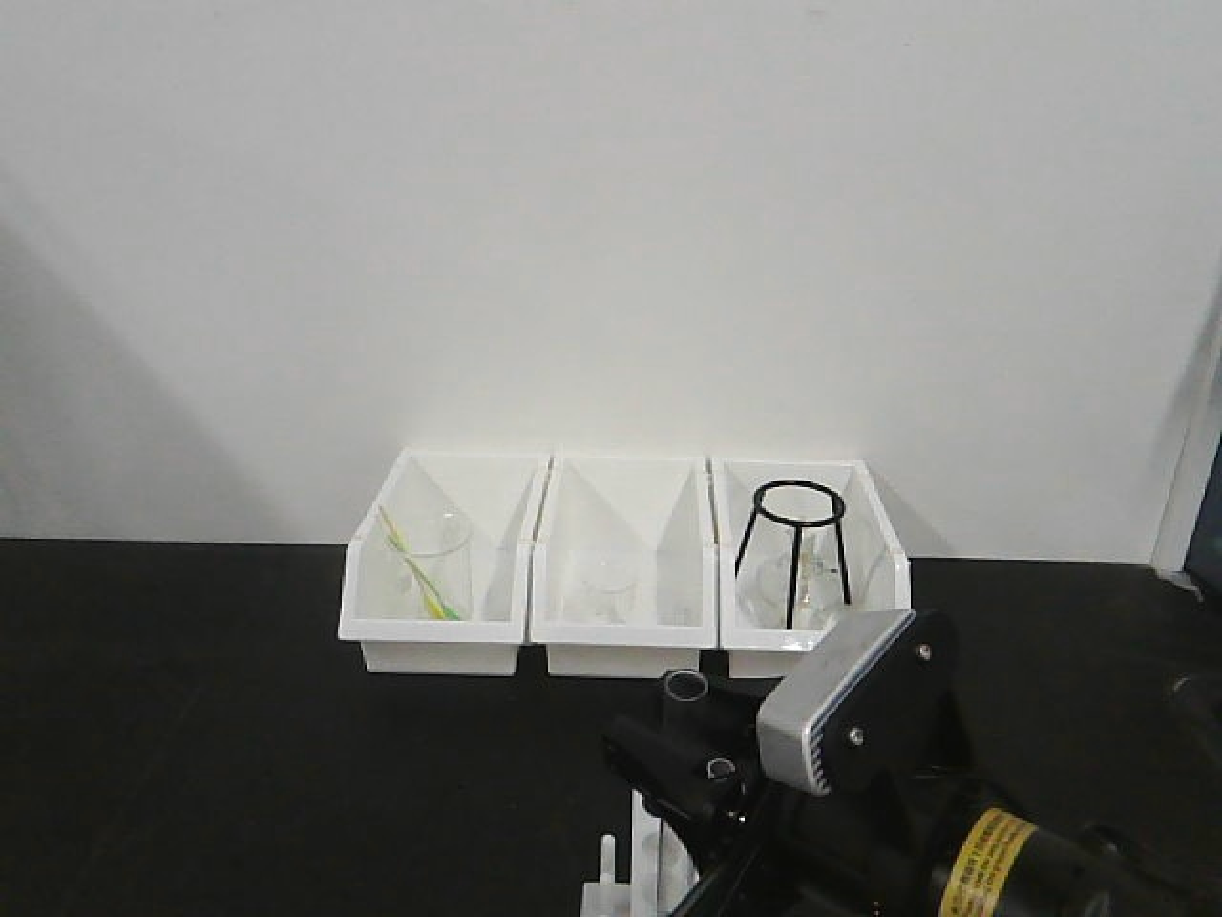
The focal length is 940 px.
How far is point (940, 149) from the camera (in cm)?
83.0
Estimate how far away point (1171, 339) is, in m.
0.88
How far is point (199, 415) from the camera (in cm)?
96.8
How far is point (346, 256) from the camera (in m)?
0.89
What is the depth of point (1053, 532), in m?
0.98
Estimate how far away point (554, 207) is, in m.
0.86
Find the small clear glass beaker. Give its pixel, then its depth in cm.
(610, 585), 92.7 cm
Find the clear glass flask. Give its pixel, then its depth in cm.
(818, 579), 86.1 cm
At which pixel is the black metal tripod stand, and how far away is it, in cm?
(821, 518), 94.7 cm
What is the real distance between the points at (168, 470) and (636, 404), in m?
0.50
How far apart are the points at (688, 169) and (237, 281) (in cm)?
44.3
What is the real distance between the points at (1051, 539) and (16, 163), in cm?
107.0
